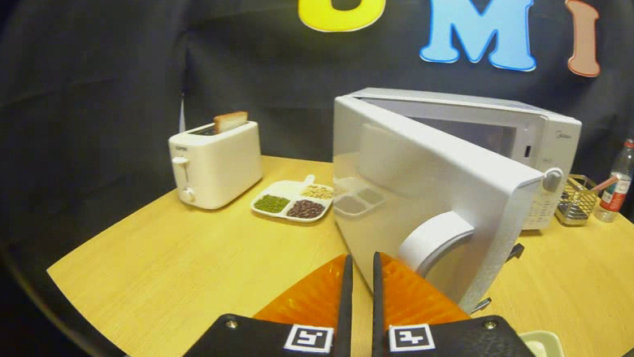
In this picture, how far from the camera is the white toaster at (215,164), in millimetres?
Roughly 492 mm from the viewpoint.
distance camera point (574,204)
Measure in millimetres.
Roughly 343 mm from the viewpoint.
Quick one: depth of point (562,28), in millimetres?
Somewhere near 382 mm.
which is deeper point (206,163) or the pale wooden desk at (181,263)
Point (206,163) is deeper.
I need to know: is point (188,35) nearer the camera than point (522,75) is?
No.
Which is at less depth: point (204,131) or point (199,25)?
The closer one is point (204,131).
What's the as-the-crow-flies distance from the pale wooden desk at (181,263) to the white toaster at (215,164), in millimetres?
Around 223 mm, point to point.
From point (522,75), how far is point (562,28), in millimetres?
Looks like 248 mm.
